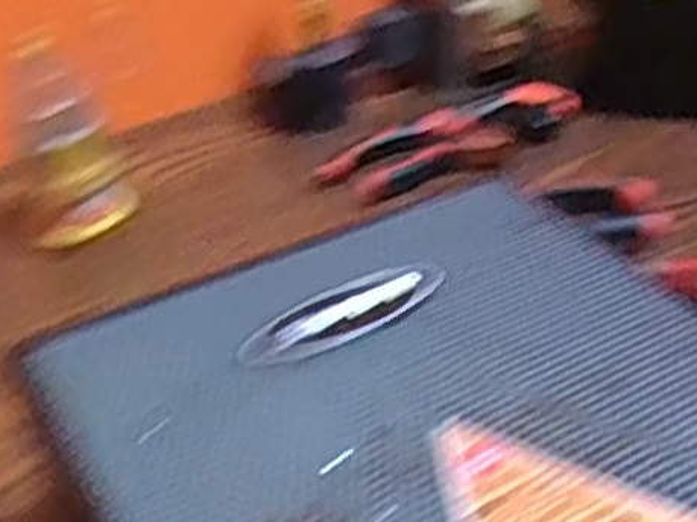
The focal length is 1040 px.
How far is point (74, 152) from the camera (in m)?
0.555
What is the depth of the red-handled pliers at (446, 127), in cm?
65.3
